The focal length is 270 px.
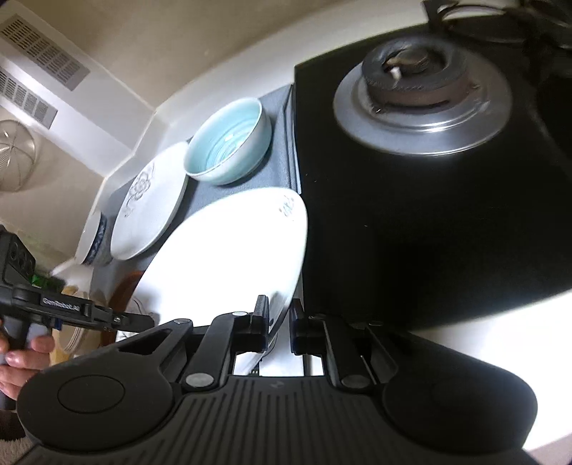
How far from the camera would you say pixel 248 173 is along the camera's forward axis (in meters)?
0.284

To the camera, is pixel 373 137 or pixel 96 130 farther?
pixel 96 130

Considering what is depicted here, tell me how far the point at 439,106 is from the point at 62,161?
0.695 metres

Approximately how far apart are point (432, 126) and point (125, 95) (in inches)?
23.74

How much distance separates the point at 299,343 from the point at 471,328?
0.367 ft

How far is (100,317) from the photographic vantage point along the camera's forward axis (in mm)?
182

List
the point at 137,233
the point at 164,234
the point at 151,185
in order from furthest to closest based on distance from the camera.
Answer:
the point at 151,185 > the point at 137,233 > the point at 164,234

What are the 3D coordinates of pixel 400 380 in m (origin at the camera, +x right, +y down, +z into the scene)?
(0.029, 0.034, 0.054)

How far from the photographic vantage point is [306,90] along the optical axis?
30.9cm

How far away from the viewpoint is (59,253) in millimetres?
426

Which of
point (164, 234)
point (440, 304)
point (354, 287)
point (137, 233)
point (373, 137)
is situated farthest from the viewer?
point (137, 233)

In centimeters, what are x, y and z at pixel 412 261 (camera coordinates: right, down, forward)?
(8.6, 1.4, 16.1)

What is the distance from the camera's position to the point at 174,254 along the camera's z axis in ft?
0.778

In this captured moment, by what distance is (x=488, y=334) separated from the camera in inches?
4.53

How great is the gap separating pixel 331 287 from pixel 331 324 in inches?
3.85

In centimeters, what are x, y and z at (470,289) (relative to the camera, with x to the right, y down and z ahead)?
(11.6, 3.0, 13.2)

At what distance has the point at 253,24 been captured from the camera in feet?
1.172

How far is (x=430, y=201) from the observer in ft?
0.553

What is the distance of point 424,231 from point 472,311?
6.4cm

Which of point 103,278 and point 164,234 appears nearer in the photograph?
point 164,234

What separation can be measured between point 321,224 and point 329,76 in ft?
0.733

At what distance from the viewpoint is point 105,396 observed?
42mm
